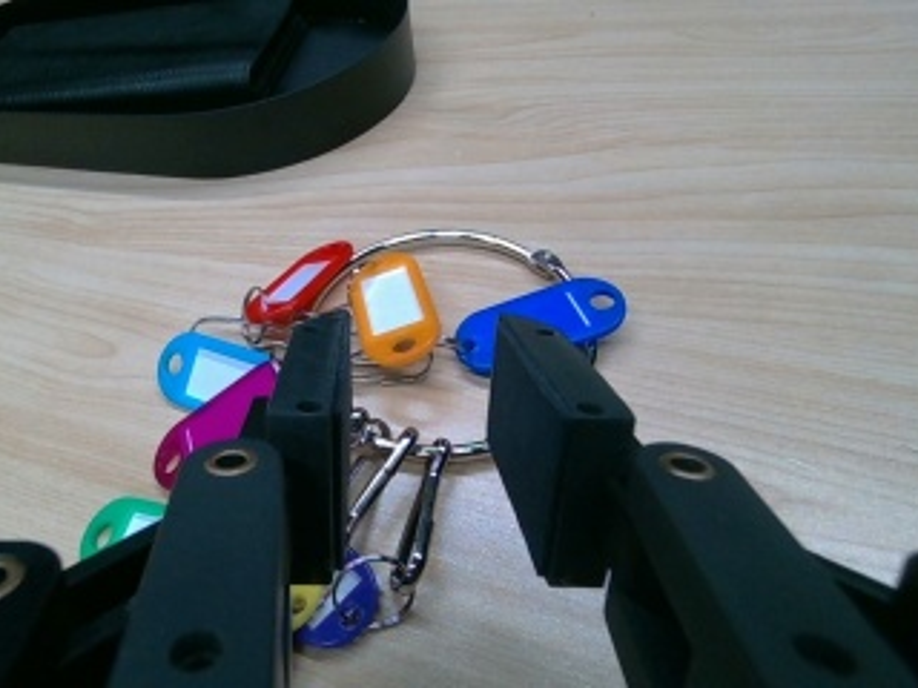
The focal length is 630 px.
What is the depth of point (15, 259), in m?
0.250
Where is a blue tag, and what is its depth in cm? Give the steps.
Pixel: (205, 362)
Endpoints: (160, 389), (232, 341)
Apparent size = sqrt((232 - 160)**2 + (389 - 341)**2) = 87 px
True size ~ 2.7 cm
Distance from the camera = focal length * true size / apparent size = 630 * 2.7 / 87 = 19.6 cm
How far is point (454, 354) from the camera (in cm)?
18.0
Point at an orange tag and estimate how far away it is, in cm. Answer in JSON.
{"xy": [388, 290], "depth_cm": 17.9}
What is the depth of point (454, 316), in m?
0.190
